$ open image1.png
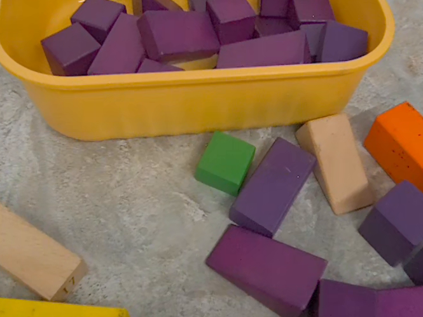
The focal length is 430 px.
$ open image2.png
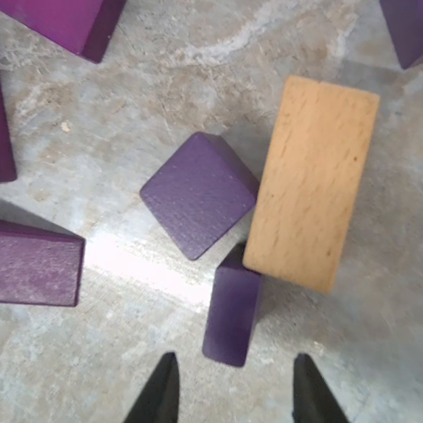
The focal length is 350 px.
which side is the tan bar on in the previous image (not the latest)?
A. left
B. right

B

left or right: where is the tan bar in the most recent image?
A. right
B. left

A

